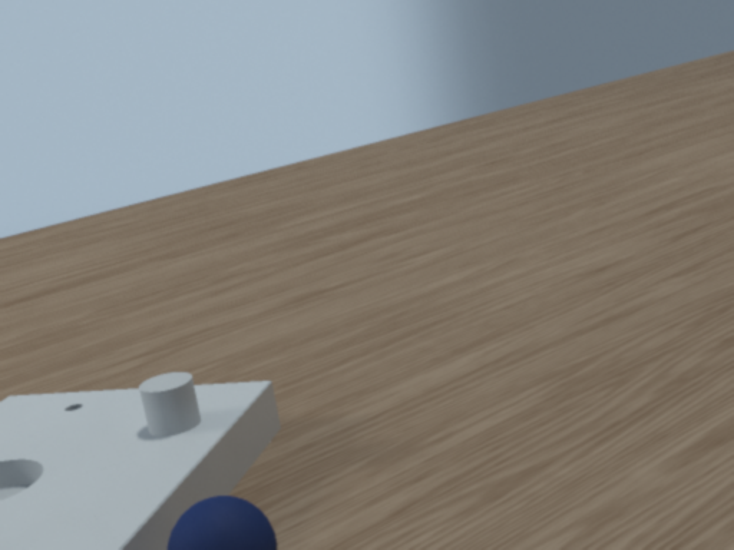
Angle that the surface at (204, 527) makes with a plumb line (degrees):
55°
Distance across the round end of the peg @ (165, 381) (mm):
17 millimeters
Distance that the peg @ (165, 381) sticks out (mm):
15 millimeters
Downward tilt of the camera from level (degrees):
14°
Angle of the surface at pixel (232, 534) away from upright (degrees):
40°
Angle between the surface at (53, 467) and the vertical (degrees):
90°
